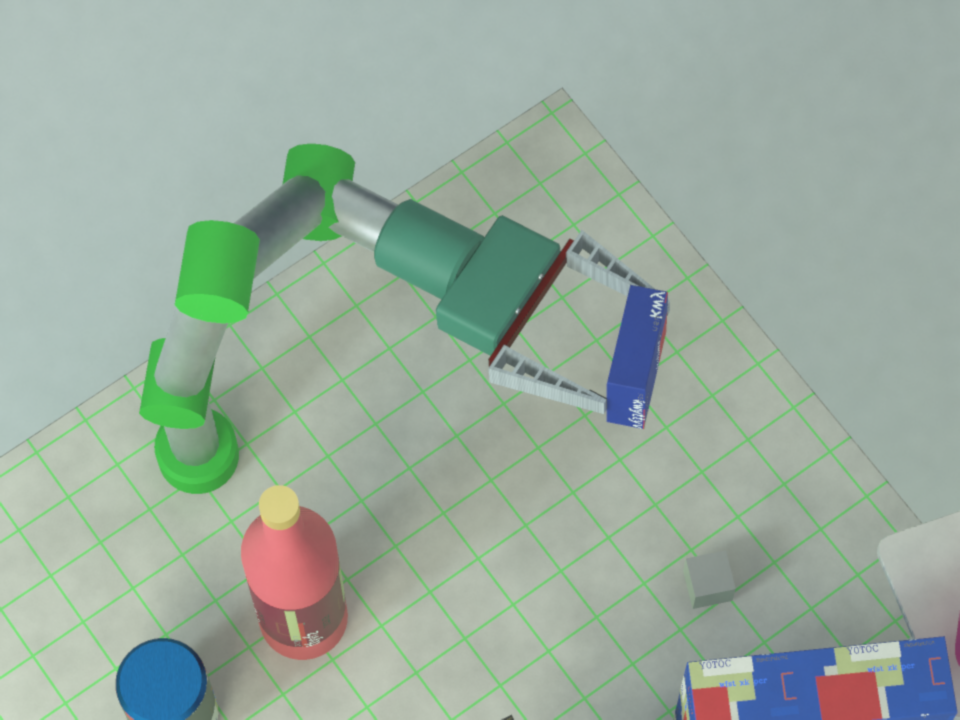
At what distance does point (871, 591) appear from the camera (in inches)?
94.46

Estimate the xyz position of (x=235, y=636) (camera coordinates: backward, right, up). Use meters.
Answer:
(-2.386, -0.208, -0.235)

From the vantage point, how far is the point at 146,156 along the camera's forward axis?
3.468m

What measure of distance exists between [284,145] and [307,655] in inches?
48.15

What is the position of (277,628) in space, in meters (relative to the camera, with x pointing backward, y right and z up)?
(-2.300, -0.166, -0.220)

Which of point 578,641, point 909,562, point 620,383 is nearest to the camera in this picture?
point 620,383

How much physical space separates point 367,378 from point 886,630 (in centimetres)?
50.1

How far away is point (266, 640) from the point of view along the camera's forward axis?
2.378m

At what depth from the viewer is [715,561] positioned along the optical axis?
2.373 metres

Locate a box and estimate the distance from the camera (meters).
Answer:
(637,356), 2.072 meters

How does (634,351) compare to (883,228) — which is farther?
(883,228)

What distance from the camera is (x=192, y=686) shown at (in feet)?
7.406

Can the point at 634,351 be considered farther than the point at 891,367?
No

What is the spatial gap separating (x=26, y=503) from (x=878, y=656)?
787mm

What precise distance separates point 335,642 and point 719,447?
14.80 inches

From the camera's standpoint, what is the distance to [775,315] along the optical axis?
3387 mm

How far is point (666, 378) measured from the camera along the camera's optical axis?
2471 mm

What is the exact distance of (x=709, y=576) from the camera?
2368 millimetres
